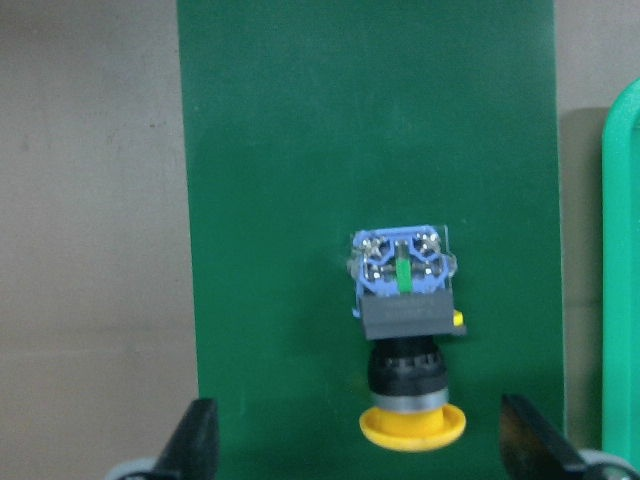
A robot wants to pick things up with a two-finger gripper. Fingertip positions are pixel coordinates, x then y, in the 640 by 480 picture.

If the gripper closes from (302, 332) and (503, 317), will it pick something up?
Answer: Yes

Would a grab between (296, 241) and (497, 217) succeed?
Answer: No

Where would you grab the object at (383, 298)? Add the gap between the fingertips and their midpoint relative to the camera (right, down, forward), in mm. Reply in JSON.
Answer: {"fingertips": [[330, 336], [475, 326]], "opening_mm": 56, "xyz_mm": [30, 36, 177]}

